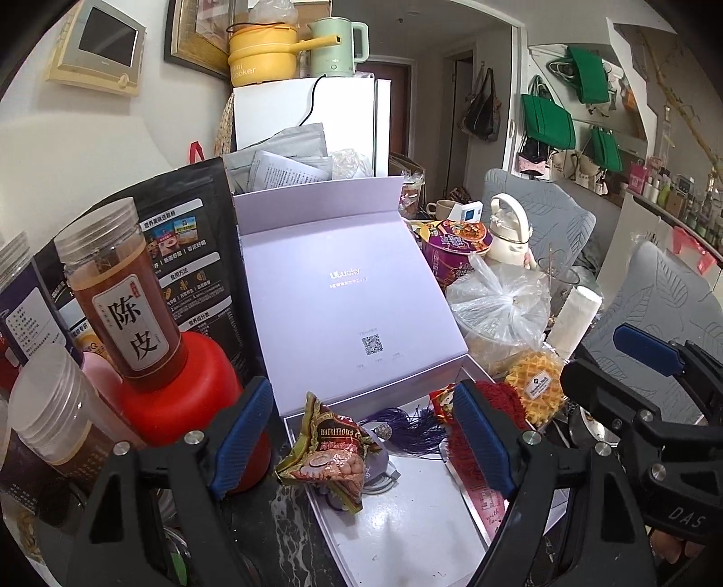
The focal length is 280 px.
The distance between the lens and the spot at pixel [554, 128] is 1165 mm.
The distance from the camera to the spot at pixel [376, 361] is 282 mm.
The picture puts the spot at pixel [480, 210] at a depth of 639 mm.
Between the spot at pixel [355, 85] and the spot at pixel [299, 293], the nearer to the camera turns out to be the spot at pixel [299, 293].
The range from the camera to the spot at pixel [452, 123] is 2431 mm.
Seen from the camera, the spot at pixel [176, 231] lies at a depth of 203 mm.
